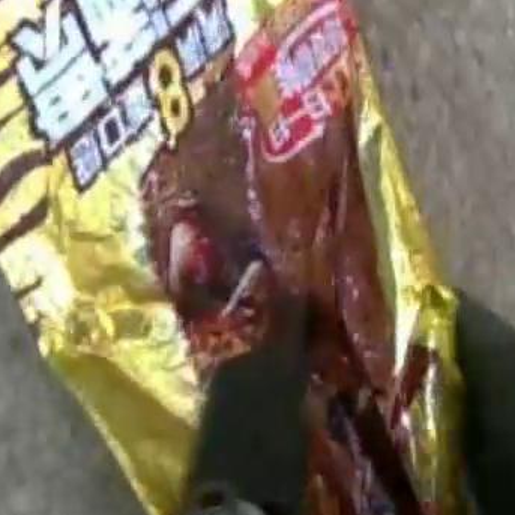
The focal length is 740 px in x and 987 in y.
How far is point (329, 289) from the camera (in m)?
0.116
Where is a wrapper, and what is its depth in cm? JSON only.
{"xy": [125, 23], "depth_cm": 11.9}
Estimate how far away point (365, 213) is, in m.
0.117
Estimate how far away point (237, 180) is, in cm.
11.8
